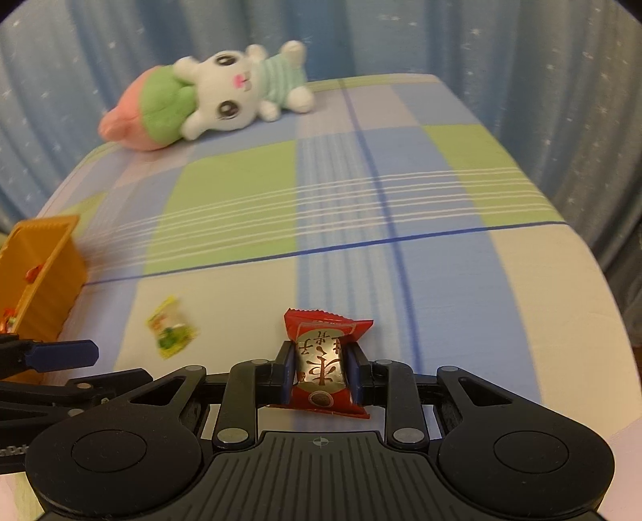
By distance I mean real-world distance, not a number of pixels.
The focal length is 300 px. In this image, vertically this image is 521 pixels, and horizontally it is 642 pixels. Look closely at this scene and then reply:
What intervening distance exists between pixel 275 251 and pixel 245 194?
86mm

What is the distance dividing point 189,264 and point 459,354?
0.703ft

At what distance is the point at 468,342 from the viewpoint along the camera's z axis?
6.36 inches

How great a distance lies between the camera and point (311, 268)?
0.700 ft

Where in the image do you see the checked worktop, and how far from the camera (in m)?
[462, 281], 0.186 m

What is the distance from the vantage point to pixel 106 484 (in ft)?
0.112

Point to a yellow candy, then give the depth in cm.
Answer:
(173,333), 19.1 cm

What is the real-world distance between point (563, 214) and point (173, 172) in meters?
1.177

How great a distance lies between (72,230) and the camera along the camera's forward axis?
20.6 centimetres

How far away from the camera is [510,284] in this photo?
0.580 ft

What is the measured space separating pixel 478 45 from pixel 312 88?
408 millimetres

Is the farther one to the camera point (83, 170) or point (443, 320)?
point (83, 170)

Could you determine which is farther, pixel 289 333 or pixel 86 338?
pixel 86 338

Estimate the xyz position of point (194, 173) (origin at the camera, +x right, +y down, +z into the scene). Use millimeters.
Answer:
(-151, -125, 322)

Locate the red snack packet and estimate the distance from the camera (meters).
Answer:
(327, 363), 0.124 meters

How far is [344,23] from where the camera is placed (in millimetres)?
419

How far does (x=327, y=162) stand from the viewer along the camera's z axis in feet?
0.937

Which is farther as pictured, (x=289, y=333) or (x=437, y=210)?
(x=437, y=210)

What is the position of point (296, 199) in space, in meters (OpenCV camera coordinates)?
(-0.021, -0.068, 0.259)

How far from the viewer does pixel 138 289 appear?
232 millimetres
